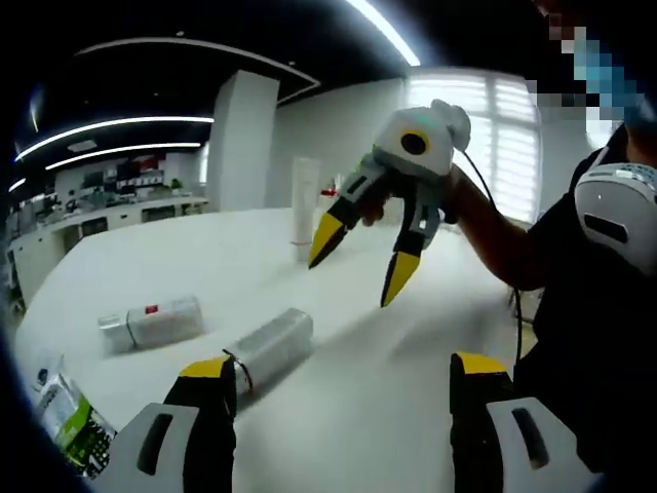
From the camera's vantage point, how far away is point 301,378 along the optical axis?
149 millimetres

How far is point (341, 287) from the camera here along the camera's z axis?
313 millimetres

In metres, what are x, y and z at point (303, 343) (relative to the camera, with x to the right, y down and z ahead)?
(-0.030, 0.072, 0.173)

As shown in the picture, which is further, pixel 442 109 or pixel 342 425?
pixel 442 109

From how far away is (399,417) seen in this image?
0.118 meters

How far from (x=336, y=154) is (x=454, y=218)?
311.0 centimetres

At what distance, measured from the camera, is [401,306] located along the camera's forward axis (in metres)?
0.274

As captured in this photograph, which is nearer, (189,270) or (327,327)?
(327,327)

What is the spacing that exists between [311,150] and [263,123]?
946mm

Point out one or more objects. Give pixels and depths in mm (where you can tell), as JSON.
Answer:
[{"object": "silver bottle", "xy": [269, 344], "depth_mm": 139}, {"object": "tall white tube", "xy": [304, 205], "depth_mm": 370}, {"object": "red-capped bottle", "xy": [330, 189], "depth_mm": 442}, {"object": "white table", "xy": [349, 411], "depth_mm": 123}, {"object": "green sachet", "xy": [67, 416]}]

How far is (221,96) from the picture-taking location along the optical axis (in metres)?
2.217

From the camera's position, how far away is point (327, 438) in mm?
101

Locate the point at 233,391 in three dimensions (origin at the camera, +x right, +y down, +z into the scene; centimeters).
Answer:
(-4.9, 6.1, 7.8)

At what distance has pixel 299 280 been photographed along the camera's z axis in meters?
0.317

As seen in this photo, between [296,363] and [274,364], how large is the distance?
0.028 meters

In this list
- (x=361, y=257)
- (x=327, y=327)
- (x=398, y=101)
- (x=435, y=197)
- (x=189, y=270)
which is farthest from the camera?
(x=398, y=101)

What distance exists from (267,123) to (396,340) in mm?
3242

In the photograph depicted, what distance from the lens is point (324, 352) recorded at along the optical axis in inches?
7.10
